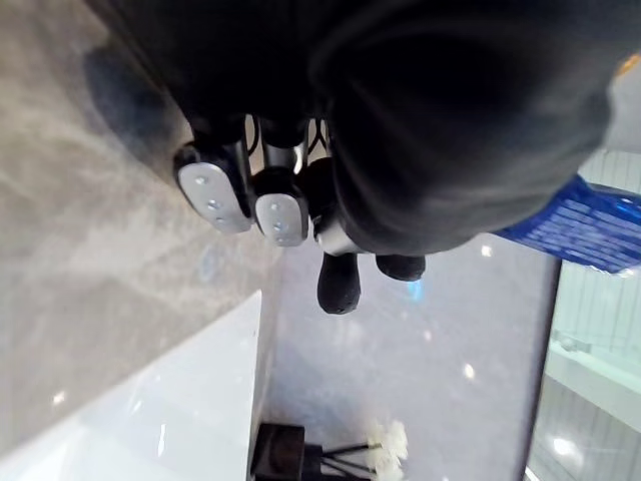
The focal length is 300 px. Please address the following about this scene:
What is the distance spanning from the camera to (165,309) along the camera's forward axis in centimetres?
13.2

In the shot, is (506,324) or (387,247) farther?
(506,324)

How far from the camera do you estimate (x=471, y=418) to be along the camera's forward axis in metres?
0.71

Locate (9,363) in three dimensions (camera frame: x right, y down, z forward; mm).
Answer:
(-77, 27, 71)

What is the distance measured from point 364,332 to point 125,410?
55.8cm

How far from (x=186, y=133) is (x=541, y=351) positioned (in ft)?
2.81

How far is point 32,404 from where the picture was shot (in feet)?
0.27

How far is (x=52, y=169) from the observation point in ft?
0.22

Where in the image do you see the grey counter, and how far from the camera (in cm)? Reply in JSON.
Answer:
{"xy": [90, 201], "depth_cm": 7.8}

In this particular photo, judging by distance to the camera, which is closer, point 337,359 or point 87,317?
point 87,317

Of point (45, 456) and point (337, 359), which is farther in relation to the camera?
point (337, 359)

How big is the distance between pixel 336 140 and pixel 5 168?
0.07 metres

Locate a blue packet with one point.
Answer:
(586,221)

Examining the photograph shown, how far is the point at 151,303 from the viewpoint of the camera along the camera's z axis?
121 mm

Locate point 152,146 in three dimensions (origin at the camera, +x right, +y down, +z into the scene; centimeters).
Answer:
(-5.6, -3.3, 9.6)

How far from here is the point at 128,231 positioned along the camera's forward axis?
0.09 metres

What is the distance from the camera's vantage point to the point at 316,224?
108mm

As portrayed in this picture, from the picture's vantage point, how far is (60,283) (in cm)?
7.7

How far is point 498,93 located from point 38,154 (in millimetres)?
90
